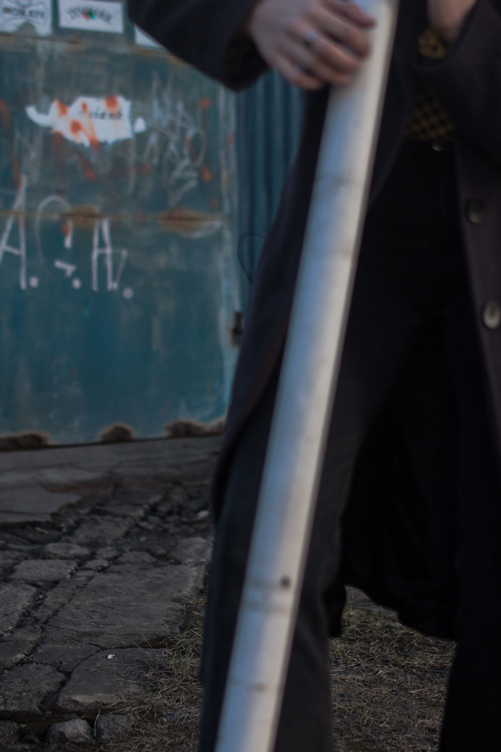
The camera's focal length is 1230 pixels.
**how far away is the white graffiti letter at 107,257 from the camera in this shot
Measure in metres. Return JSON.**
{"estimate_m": 3.46}

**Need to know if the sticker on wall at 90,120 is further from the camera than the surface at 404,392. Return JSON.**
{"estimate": true}

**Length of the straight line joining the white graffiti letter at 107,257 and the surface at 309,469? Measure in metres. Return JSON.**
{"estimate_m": 1.97}

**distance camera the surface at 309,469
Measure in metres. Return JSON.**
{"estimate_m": 1.60}

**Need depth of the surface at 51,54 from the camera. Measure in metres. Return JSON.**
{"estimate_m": 3.37}

